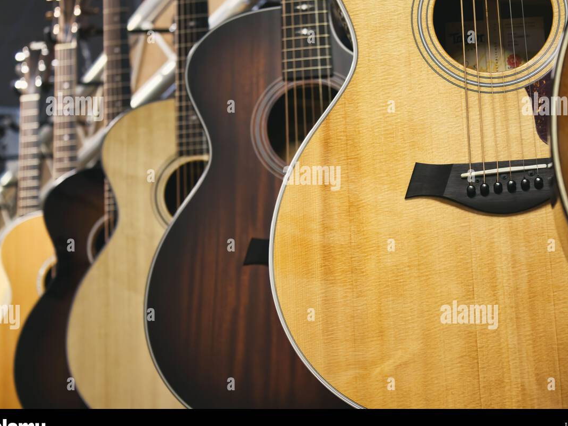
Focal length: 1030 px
depth from camera for the guitar bridge @ (x=486, y=184)
Answer in a sentence.

It's about 838 mm away.

